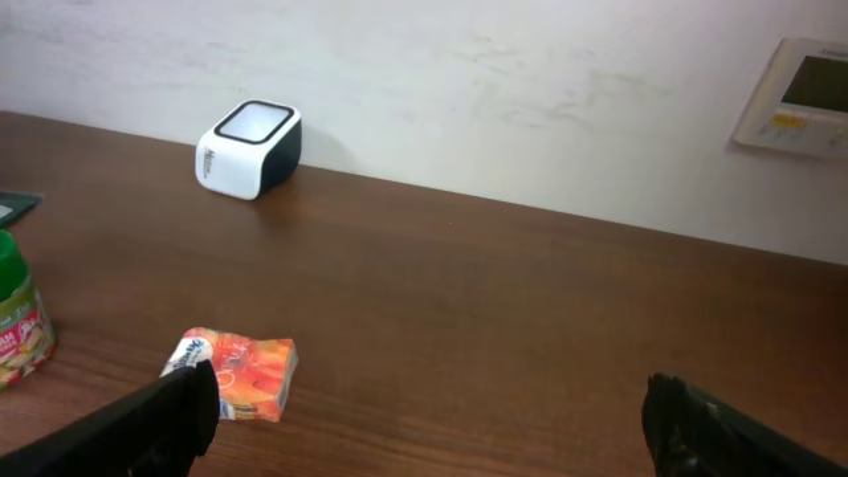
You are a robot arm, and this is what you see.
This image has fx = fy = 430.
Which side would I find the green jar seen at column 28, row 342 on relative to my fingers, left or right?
left

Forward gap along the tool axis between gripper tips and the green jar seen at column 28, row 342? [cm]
14.2 cm

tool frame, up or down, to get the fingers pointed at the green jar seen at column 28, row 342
down

